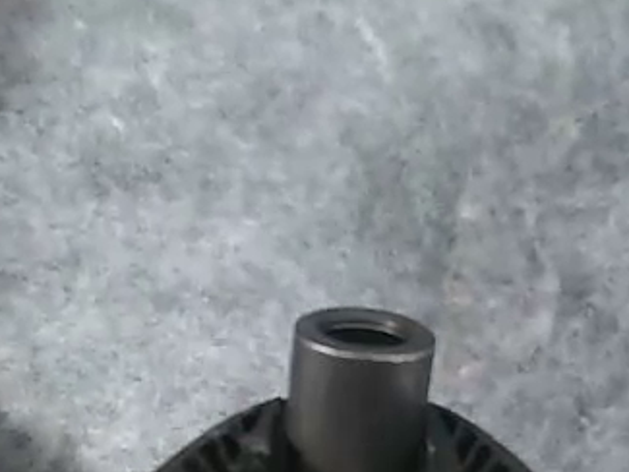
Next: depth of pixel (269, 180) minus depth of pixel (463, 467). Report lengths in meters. 0.045 meters behind.
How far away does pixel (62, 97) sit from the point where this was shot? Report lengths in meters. That's 0.163 meters.
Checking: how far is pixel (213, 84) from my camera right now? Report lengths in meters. Approximately 0.159 meters.
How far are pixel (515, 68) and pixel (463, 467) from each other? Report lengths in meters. Around 0.072 meters, point to point.
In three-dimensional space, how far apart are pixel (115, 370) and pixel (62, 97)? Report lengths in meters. They're about 0.050 meters apart.
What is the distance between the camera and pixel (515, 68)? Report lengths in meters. Pixel (515, 68) sits about 0.151 meters away.
